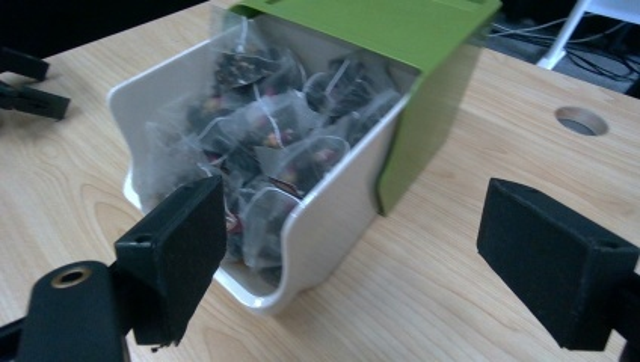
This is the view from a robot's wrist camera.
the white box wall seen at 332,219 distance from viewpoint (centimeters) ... 16.7
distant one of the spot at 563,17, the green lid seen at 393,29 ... spot at 563,17
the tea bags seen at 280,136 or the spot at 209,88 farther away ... spot at 209,88
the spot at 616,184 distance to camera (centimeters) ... 28.6
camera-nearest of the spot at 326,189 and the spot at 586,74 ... spot at 326,189
